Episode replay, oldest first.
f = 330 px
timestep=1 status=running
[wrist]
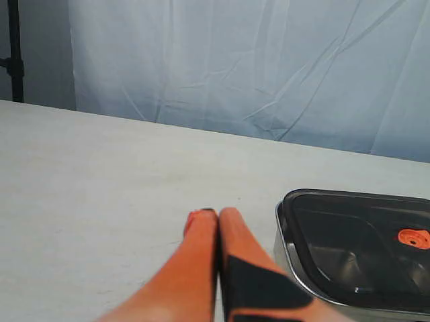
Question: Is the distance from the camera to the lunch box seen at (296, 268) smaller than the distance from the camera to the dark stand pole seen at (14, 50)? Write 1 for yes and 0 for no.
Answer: 1

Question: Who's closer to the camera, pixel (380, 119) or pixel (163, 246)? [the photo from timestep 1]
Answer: Pixel (163, 246).

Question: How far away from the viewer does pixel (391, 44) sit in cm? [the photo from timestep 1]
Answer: Roughly 65.7 cm.

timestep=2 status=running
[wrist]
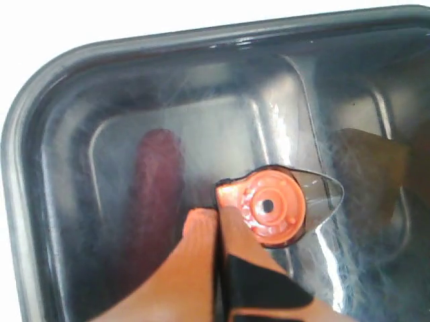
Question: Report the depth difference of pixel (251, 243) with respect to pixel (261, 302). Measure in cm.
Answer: Roughly 2.6 cm.

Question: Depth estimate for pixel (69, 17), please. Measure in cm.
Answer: Roughly 17.7 cm.

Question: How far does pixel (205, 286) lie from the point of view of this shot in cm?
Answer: Roughly 7.1 cm.

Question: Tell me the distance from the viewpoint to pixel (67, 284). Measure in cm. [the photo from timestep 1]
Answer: Roughly 31.9 cm.

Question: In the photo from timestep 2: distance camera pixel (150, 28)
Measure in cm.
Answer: Roughly 18.8 cm.

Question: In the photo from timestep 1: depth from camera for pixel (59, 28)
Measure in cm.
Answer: Roughly 67.4 cm.

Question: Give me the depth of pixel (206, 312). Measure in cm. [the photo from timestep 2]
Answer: Roughly 6.0 cm.

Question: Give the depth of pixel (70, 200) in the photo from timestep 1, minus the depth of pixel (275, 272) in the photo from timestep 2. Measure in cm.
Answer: 34.8 cm.

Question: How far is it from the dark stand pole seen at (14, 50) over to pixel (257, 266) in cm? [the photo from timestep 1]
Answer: Roughly 75.8 cm.

